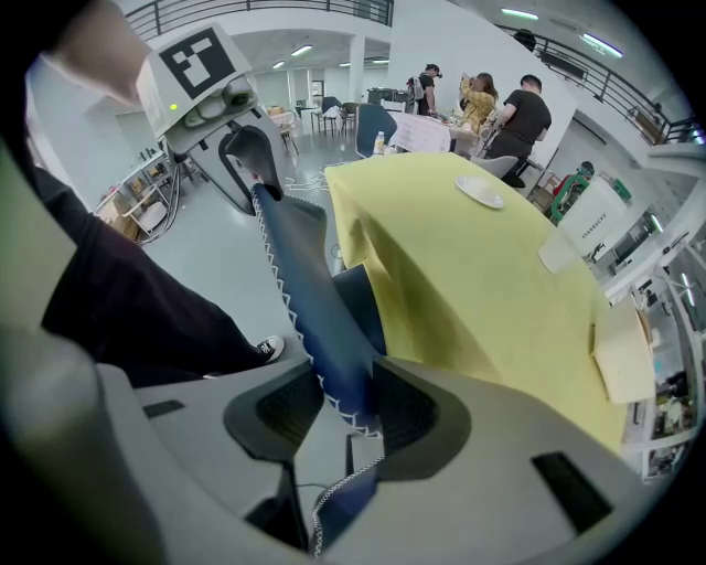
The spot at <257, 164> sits 0.172 metres from the camera.
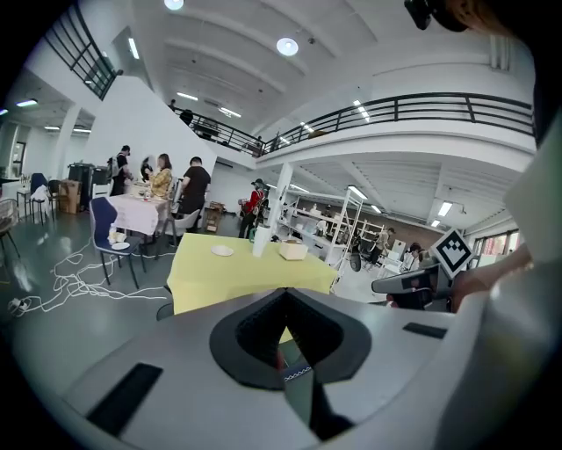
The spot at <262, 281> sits 0.653 metres from the camera.
